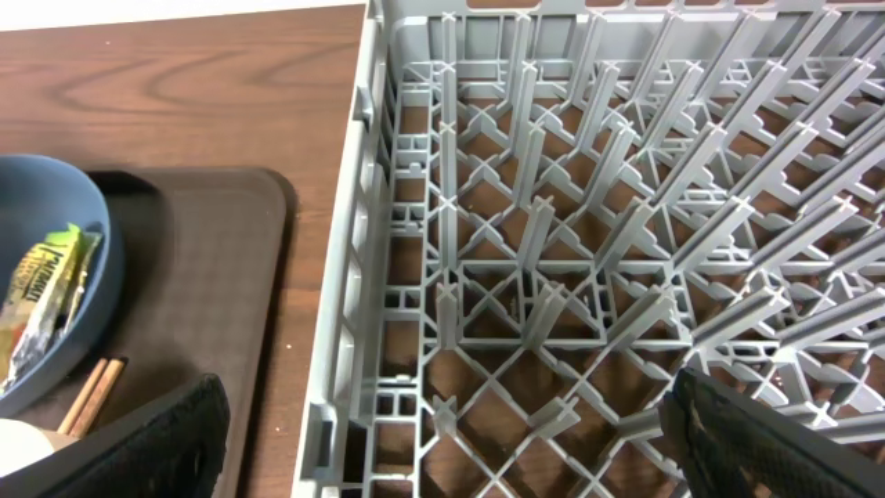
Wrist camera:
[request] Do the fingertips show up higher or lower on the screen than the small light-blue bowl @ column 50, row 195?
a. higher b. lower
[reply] b
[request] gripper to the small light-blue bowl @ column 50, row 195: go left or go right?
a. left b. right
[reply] a
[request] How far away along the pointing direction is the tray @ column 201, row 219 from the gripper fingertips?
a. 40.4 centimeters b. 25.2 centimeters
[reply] b
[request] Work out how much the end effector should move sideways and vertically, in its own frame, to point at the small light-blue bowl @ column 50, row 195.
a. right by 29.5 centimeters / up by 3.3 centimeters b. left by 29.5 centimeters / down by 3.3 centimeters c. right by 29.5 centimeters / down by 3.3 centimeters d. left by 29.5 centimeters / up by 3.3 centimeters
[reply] b
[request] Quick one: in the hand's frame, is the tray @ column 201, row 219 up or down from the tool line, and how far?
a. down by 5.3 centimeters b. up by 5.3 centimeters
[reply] a
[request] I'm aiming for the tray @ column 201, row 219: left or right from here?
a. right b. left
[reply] b
